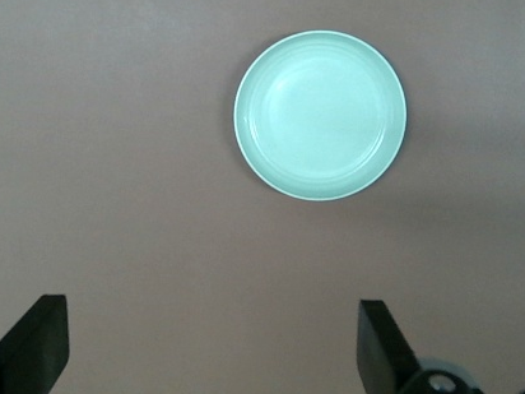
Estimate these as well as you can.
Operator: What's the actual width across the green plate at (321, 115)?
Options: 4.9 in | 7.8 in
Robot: 7.8 in
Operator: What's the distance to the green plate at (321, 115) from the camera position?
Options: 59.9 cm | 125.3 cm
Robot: 59.9 cm
